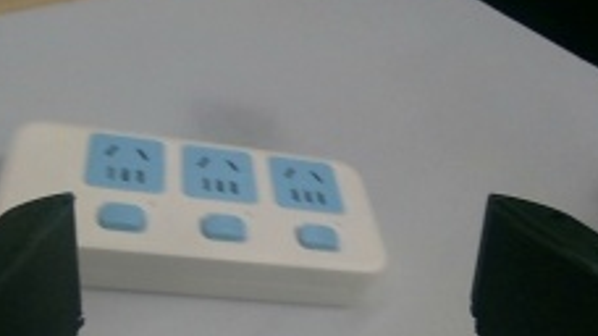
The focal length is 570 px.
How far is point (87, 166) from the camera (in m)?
0.245
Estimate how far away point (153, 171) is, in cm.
25.3
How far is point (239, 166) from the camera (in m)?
0.268
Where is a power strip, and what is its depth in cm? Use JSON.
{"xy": [211, 221], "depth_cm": 23.9}
